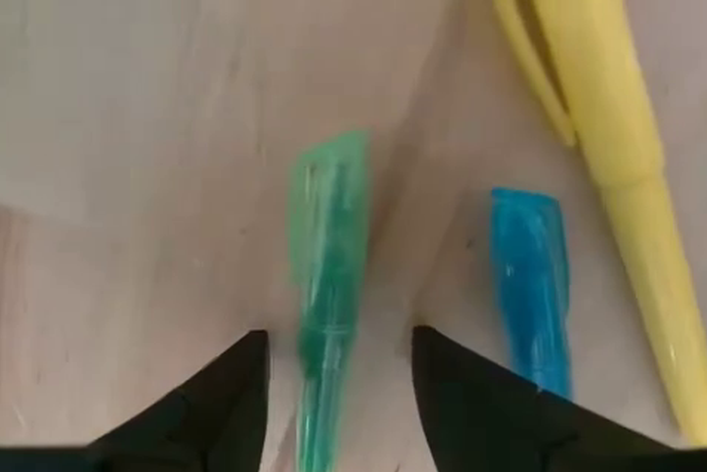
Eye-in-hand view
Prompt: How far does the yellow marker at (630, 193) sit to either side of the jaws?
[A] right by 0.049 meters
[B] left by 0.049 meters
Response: A

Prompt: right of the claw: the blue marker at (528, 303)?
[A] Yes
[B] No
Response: A

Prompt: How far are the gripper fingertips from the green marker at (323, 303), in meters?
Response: 0.015 meters

